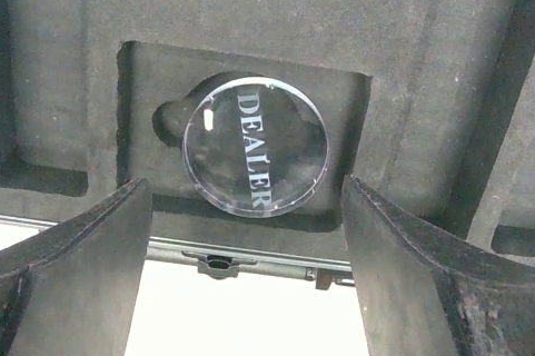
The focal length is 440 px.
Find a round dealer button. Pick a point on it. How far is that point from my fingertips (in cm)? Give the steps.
Where the fingertips would meet: at (246, 189), depth ≈ 14.9 cm
Round dealer button: at (254, 146), depth ≈ 17.8 cm
Forward = object depth − fingertip depth = 17.8 − 14.9 = 2.9 cm
Right of the fingertips ≈ 0.2 cm
Down from the fingertips ≈ -1.4 cm
Straight-line distance = √(forward² + right² + down²) = √(2.9² + 0.2² + (-1.4)²) = 3.2 cm
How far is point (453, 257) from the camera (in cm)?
7.8
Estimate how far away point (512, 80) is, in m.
0.16
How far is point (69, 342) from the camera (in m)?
0.09
